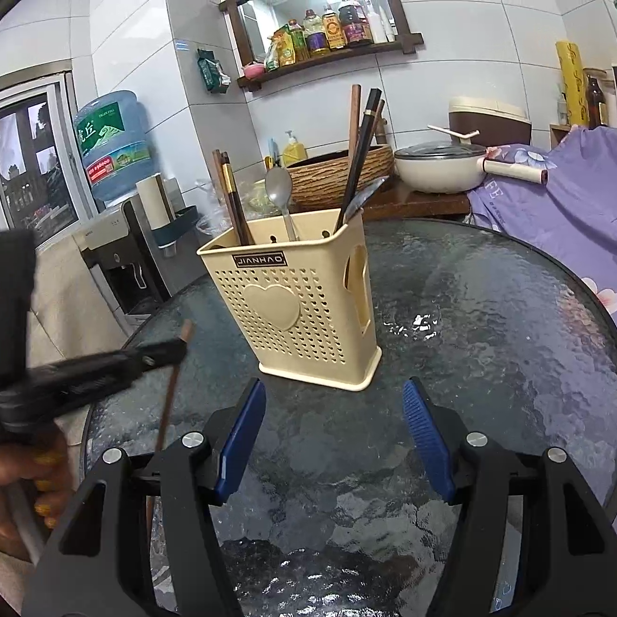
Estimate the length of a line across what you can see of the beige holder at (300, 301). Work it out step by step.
Actual span ≈ 16.8 cm
Opposite edges: (276, 217), (301, 380)
Span in the image = √((301 - 276)² + (380 - 217)²) = 165 px
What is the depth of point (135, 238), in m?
0.757
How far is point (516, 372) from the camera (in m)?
0.240
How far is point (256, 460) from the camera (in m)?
0.231
